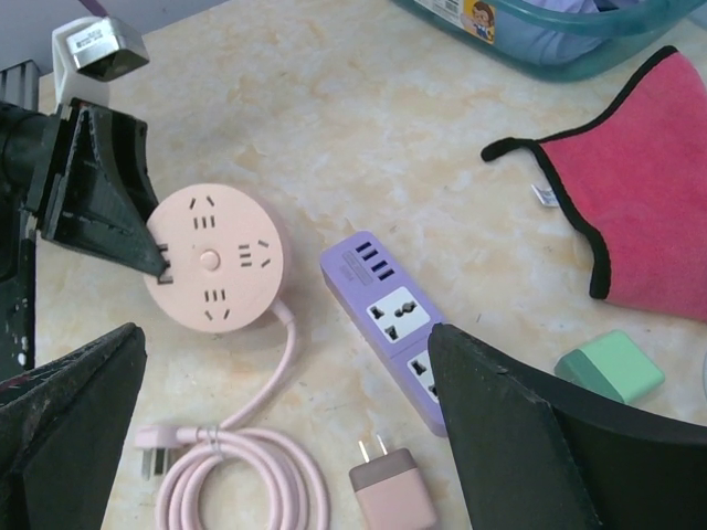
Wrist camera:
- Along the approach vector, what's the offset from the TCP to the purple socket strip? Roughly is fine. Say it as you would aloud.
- five inches
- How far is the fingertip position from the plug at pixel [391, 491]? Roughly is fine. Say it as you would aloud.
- seven inches
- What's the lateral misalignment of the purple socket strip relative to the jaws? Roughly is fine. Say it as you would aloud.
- right by three inches
